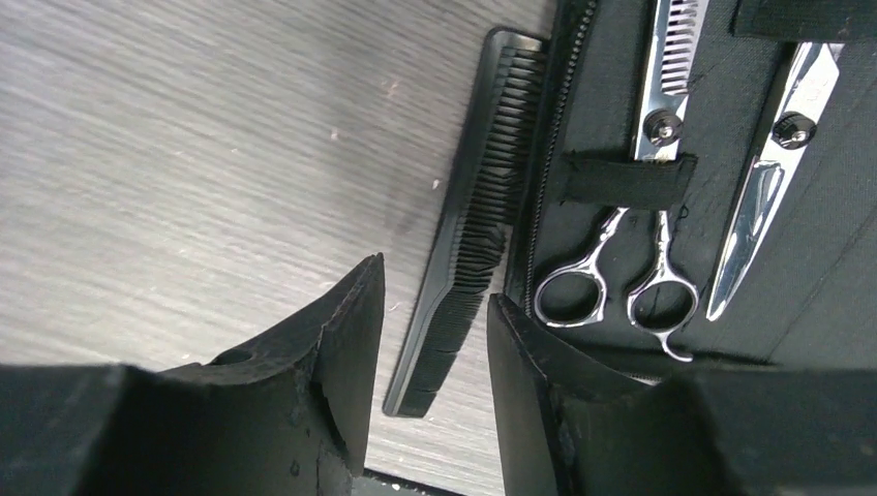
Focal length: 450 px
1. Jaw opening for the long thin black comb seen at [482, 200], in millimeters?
Roughly 24 mm.
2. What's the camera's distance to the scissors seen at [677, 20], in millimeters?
Looks like 106 mm.
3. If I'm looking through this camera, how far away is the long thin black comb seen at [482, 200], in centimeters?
I'd estimate 14.6 cm.
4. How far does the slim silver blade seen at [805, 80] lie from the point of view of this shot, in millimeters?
I'd say 112 mm.
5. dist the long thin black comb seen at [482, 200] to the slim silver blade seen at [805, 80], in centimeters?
It comes to 9.0 cm.
